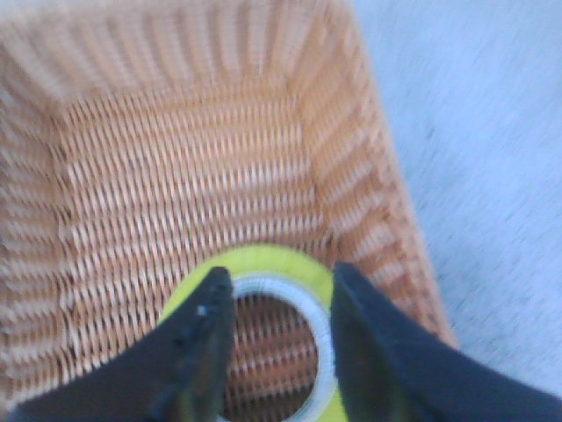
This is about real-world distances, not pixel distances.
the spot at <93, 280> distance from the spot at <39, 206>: 0.055 metres
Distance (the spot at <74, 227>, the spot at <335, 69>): 0.200 metres
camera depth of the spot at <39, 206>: 0.264 metres
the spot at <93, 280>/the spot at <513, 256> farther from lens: The spot at <513, 256>
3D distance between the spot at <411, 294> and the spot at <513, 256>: 0.121 metres
